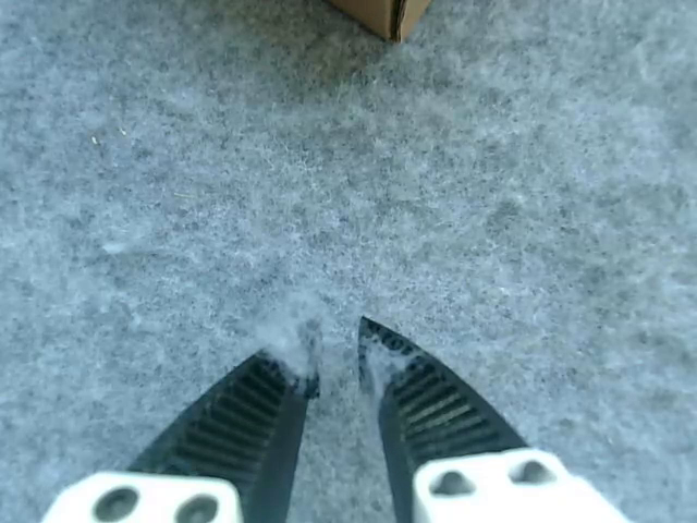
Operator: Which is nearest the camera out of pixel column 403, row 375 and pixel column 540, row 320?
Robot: pixel column 403, row 375
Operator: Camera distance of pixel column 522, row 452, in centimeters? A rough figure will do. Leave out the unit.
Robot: 8
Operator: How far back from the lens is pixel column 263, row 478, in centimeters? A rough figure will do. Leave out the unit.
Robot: 8
